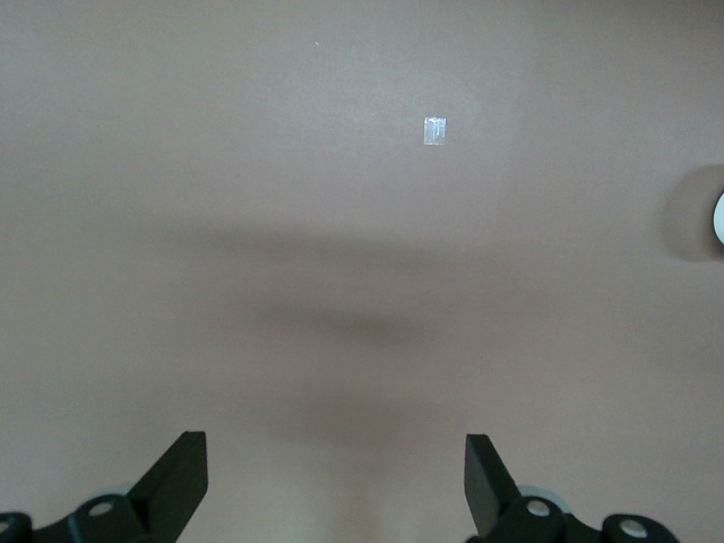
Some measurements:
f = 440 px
What distance is the surface at (432, 493) from the camera at? Use inches.

25.0

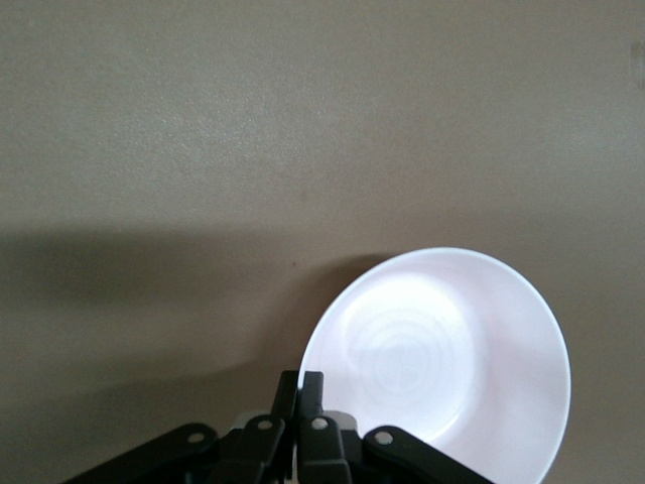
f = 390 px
What distance is the surface at (205, 442) from the camera at? Use inches.

4.2

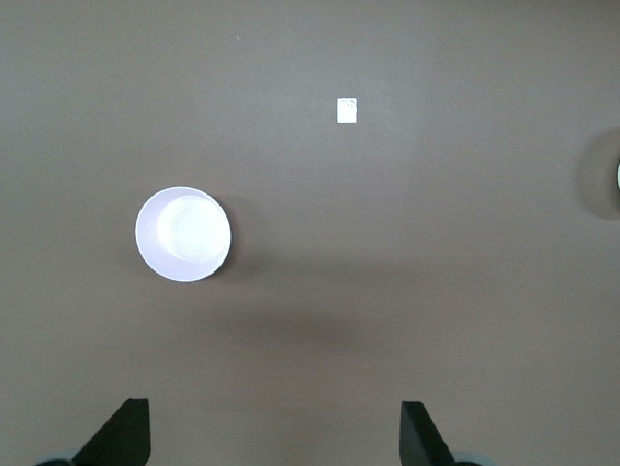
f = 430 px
What distance is the surface at (19, 100) from the camera at? Use inches.

21.4

